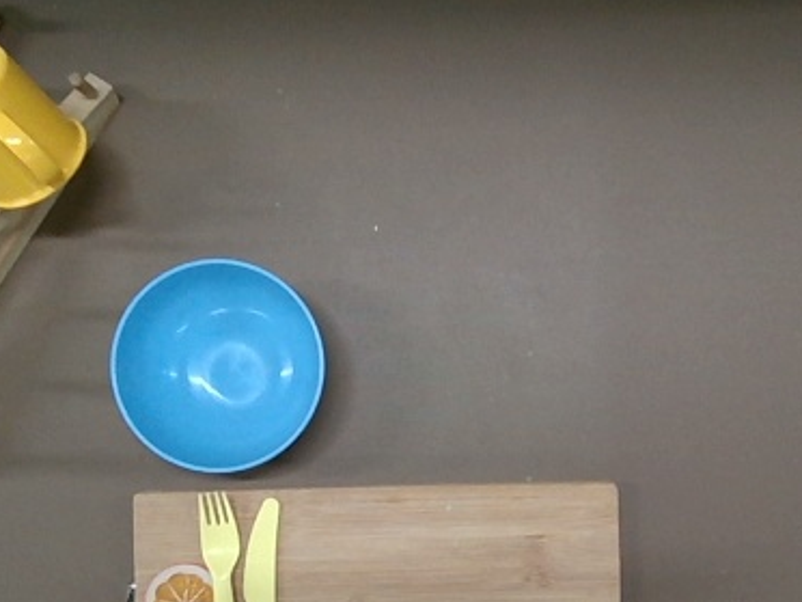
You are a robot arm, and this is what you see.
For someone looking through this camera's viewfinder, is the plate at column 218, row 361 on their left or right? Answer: left
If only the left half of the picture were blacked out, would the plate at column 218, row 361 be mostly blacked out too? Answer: yes
